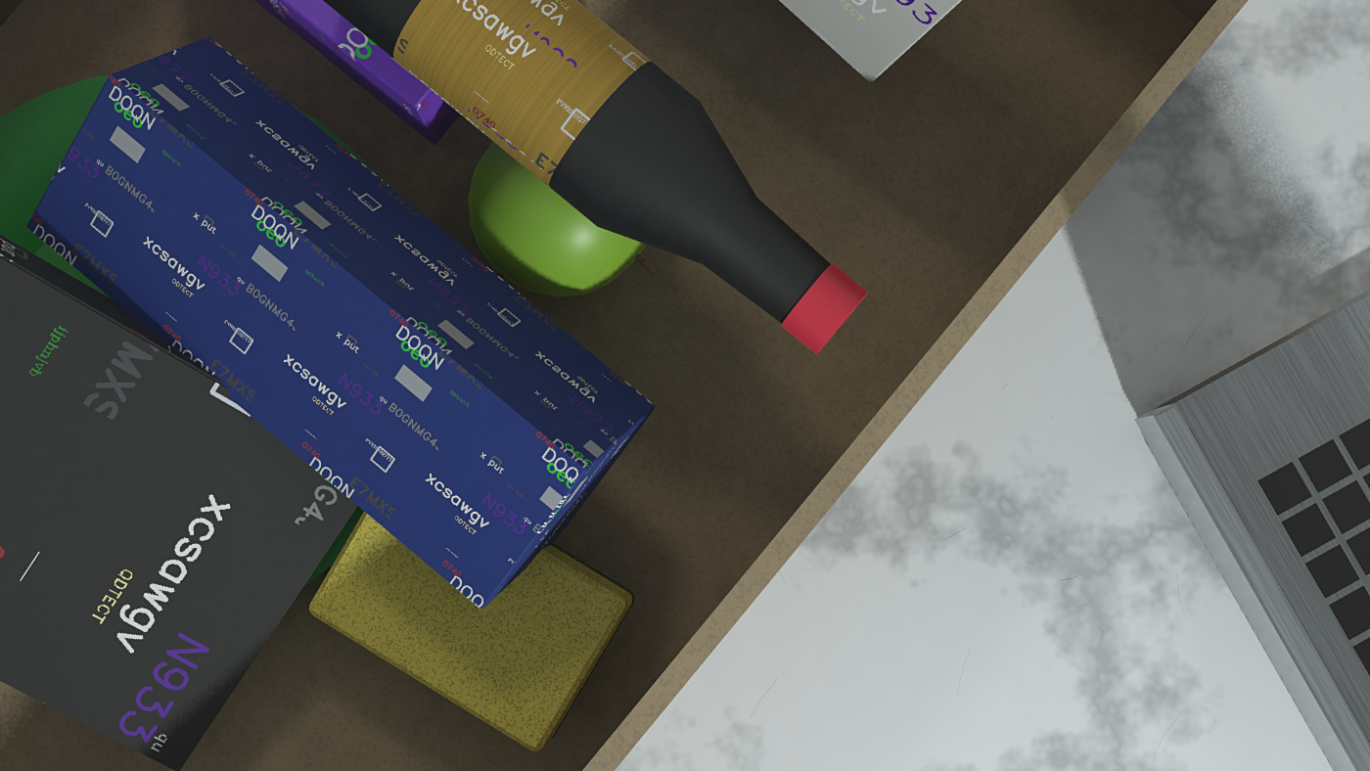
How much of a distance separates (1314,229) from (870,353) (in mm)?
191

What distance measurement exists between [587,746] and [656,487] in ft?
0.35

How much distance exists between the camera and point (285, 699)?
1006mm

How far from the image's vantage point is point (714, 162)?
2.969ft

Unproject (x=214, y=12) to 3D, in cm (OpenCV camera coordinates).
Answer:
(-19.5, -15.5, 103.6)

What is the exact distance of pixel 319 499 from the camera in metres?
0.96

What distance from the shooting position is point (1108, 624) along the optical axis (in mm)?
1012

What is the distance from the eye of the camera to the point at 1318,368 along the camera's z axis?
39.79 inches

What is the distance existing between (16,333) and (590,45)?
235 mm

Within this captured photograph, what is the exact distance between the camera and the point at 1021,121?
1031 millimetres

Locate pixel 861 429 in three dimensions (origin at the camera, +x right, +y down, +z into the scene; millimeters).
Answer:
(72, 18, 1017)

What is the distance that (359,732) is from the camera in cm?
100.5

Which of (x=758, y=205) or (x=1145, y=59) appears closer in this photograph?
(x=758, y=205)

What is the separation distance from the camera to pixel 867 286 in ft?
3.36

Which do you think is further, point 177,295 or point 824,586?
point 824,586

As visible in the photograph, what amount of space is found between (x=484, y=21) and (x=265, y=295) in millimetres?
129

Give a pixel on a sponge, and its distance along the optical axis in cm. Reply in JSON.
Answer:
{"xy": [472, 647], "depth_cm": 96.3}

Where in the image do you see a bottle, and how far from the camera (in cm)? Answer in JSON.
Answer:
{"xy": [611, 141], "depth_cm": 89.4}
